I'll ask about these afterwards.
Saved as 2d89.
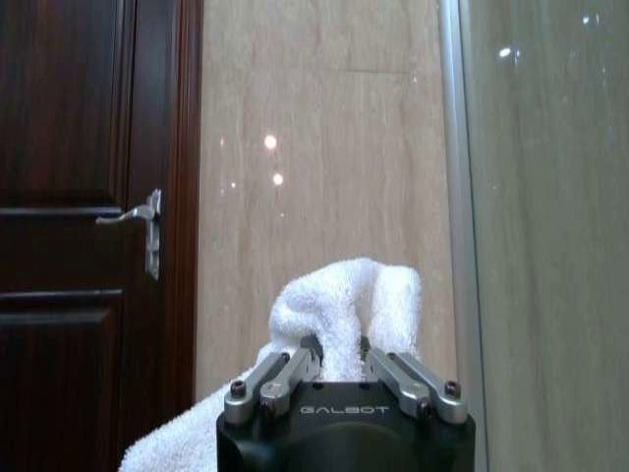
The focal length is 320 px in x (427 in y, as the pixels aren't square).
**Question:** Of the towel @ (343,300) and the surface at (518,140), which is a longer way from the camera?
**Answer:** surface at (518,140)

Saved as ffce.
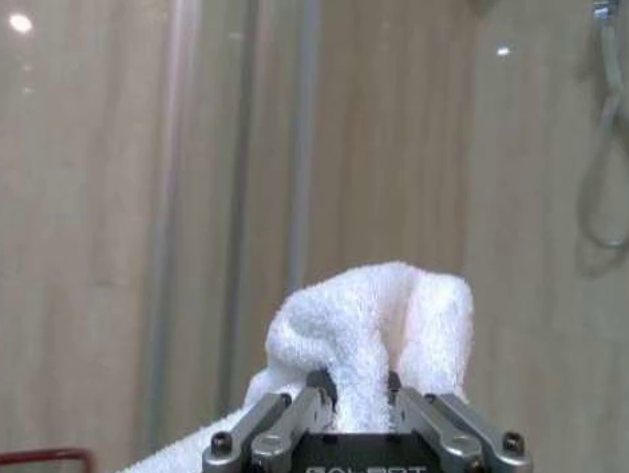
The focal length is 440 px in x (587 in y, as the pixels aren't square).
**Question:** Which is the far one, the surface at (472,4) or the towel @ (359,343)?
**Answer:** surface at (472,4)

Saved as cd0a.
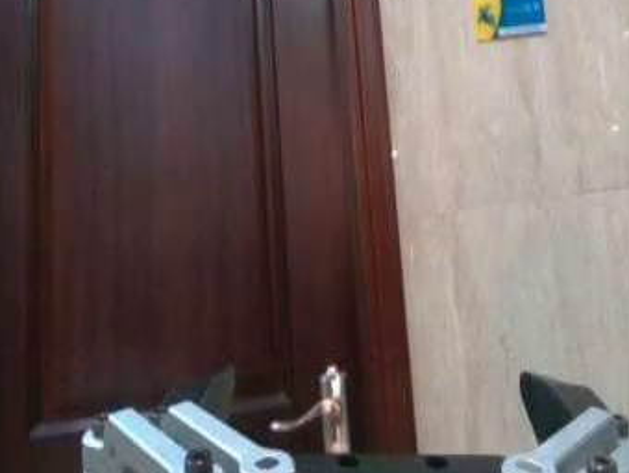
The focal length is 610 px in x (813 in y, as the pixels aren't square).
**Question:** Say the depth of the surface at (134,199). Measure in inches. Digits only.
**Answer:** 42

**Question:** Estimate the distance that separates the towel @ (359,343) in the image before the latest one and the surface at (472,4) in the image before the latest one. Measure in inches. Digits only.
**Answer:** 50

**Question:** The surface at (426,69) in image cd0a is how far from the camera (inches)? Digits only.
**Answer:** 38

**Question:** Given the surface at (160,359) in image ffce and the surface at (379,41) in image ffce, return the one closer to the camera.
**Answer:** surface at (160,359) in image ffce

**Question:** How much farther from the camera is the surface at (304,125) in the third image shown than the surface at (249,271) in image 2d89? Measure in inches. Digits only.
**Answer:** 18

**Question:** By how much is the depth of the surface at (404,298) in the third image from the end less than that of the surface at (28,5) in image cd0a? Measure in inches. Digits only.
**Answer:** 36

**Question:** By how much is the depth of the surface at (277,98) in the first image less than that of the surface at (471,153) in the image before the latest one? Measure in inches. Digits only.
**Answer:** 22

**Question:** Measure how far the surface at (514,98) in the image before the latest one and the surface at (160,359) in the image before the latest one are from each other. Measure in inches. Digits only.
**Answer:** 39

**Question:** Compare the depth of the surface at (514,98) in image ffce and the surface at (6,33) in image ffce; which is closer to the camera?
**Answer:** surface at (6,33) in image ffce

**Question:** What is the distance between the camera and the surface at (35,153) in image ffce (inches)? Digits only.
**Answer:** 28

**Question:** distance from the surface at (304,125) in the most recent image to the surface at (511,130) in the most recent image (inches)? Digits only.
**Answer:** 14

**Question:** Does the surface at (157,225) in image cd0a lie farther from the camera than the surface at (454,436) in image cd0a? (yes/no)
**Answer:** Yes

